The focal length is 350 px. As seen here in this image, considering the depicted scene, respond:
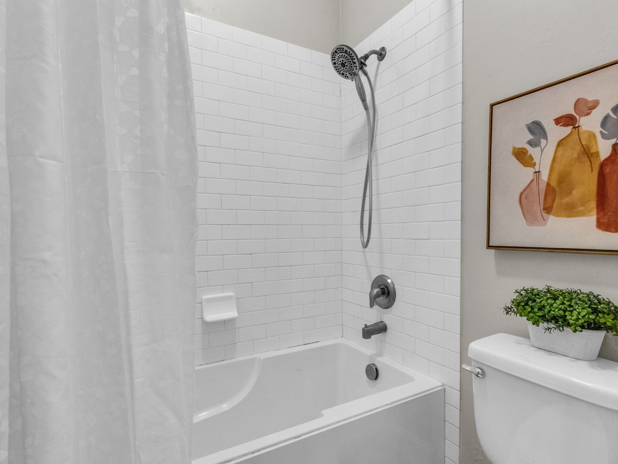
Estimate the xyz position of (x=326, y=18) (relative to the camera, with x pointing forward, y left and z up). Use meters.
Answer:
(2.14, -0.10, 1.28)

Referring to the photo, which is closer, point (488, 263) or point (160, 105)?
point (160, 105)

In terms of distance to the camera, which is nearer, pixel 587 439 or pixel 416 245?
pixel 587 439

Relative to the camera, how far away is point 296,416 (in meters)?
1.87

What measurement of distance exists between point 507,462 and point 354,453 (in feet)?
1.58

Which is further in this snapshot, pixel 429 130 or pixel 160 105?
pixel 429 130

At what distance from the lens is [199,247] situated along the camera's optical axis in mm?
1760

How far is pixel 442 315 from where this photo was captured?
153cm

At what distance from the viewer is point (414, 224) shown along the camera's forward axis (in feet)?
5.44

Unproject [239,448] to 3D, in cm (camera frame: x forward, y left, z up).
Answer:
(109, 22, -67)

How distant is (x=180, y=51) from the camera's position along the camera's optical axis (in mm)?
530

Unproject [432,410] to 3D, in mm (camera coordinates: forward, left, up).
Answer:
(1475, -508, -733)

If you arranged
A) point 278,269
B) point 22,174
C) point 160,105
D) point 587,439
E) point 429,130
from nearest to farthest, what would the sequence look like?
point 22,174, point 160,105, point 587,439, point 429,130, point 278,269

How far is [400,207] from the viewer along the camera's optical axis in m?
1.74

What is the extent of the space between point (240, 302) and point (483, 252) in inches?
46.3

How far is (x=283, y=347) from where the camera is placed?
1984 millimetres

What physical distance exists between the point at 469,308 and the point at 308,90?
4.73 ft

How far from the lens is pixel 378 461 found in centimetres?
132

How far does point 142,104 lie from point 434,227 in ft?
4.38

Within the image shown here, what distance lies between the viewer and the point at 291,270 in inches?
79.1

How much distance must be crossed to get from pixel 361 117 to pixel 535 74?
0.94 m

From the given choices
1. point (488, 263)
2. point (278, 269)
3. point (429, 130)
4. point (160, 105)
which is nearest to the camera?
point (160, 105)

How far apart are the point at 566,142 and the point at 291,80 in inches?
55.0
